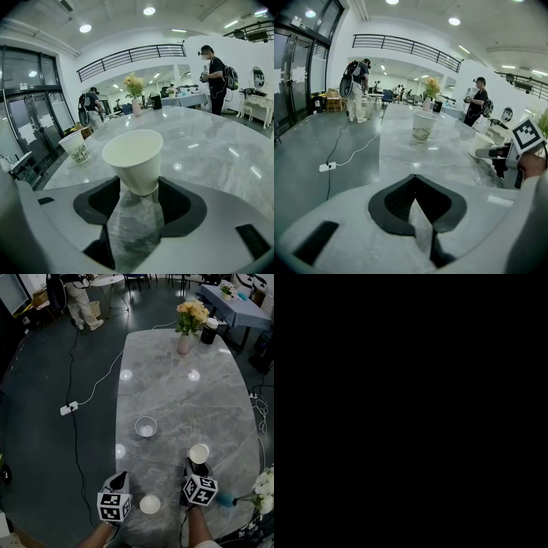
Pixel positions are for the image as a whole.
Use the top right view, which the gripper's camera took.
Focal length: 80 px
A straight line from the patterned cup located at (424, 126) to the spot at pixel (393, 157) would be 11.8 cm long.
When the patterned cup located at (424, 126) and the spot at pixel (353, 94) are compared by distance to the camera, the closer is the patterned cup located at (424, 126).
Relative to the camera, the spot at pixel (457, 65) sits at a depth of 364.9 cm.
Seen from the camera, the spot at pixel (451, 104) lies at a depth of 394.8 cm.
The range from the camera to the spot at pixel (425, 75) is 442.1 cm.
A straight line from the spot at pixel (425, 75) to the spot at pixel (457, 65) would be 223.0 cm long.
